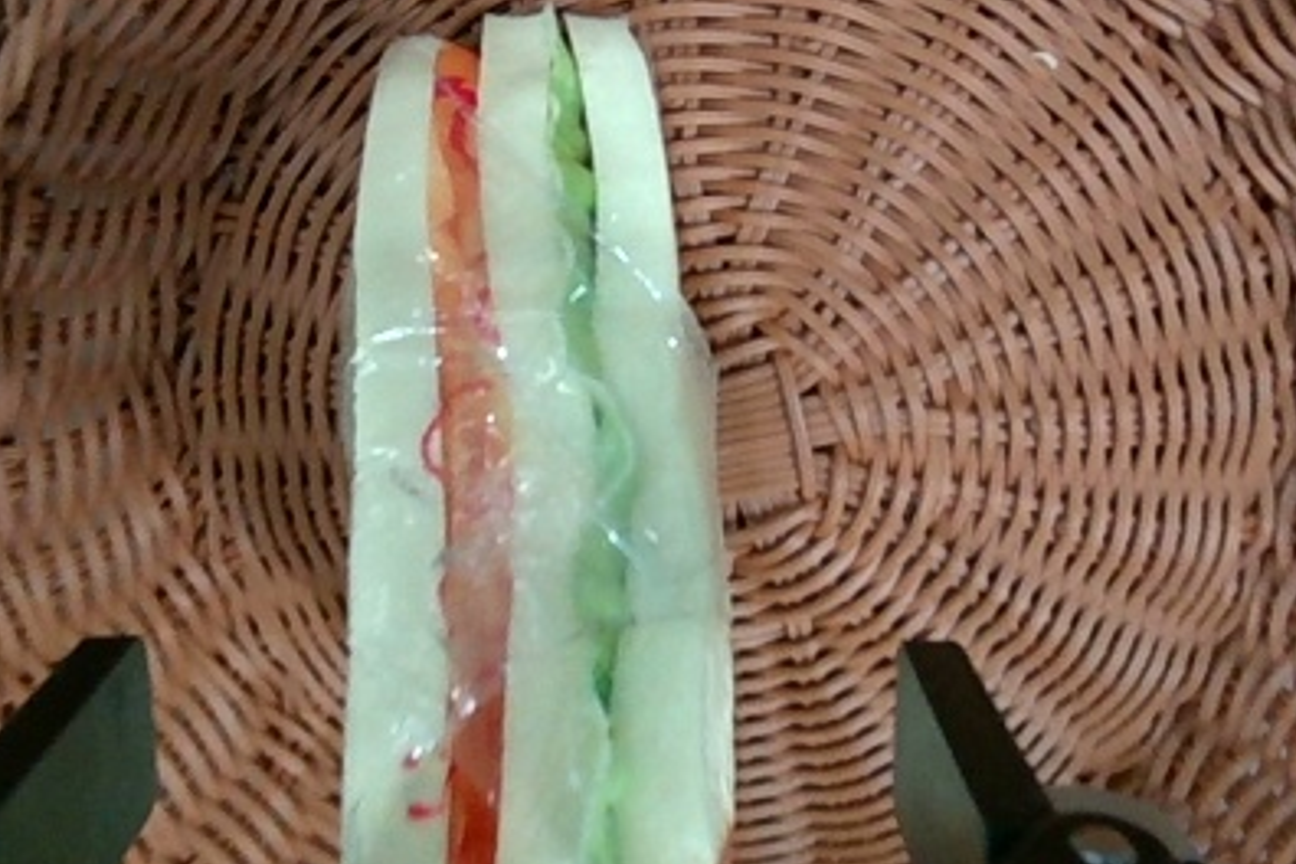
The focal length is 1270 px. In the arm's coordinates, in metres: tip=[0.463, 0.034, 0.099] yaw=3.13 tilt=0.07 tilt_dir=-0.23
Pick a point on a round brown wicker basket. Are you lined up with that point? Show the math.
Round brown wicker basket: pixel (1143, 106)
Where the gripper would land: (533, 658)
Error right in the image ≈ 0.102 m
Error up in the image ≈ 0.067 m
Image right, in the arm's axes = (cos(yaw), sin(yaw)) = (cos(3.13), sin(3.13)) = (-1.000, 0.012)
Image up, in the arm's axes = (-sin(yaw), cos(yaw)) = (-0.012, -1.000)
Move = error right · image right + error up · image up = 0.102 · (-1.000, 0.012) + 0.067 · (-0.012, -1.000) = (-0.103, -0.066) m
Goal = tip + move = (0.463, 0.034) + (-0.103, -0.066) = (0.360, -0.032) m
Length of the move = √((-0.103)² + (-0.066)²) = 0.122 m
Lined up (within 0.02 m)? 0.122 ≥ 0.02, so no
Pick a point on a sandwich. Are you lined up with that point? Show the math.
Sandwich: pixel (535, 567)
Where the gripper would land: (533, 658)
Error right in the image ≈ 0.001 m
Error up in the image ≈ 0.012 m
Image right, in the arm's axes = (cos(yaw), sin(yaw)) = (cos(3.13), sin(3.13)) = (-1.000, 0.012)
Image up, in the arm's axes = (-sin(yaw), cos(yaw)) = (-0.012, -1.000)
Move = error right · image right + error up · image up = 0.001 · (-1.000, 0.012) + 0.012 · (-0.012, -1.000) = (-0.001, -0.012) m
Goal = tip + move = (0.463, 0.034) + (-0.001, -0.012) = (0.462, 0.022) m
Length of the move = √((-0.001)² + (-0.012)²) = 0.012 m
Lined up (within 0.02 m)? 0.012 < 0.02, so yes
